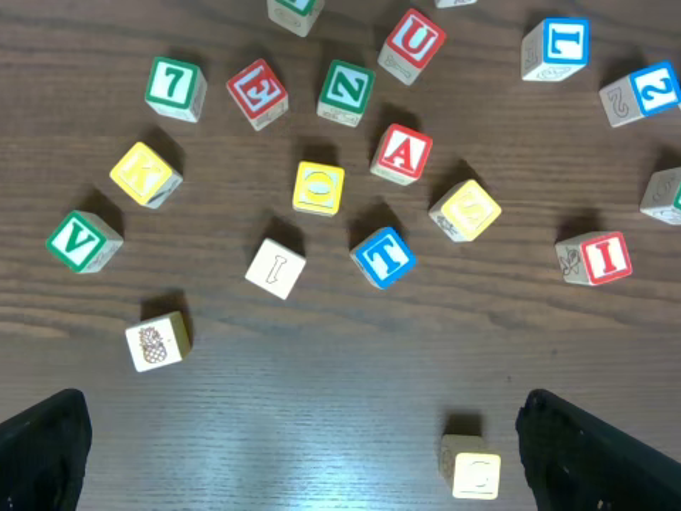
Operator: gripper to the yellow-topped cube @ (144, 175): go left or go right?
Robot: Left
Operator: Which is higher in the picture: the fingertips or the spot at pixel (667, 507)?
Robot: The fingertips
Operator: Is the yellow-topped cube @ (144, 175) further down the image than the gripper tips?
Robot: No
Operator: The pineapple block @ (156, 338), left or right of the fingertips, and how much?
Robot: 0.092 metres to the left
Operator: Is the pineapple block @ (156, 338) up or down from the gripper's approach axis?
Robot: Down
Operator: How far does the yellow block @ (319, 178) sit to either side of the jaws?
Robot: 0.013 metres to the right
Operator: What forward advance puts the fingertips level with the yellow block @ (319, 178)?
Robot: About 0.218 metres
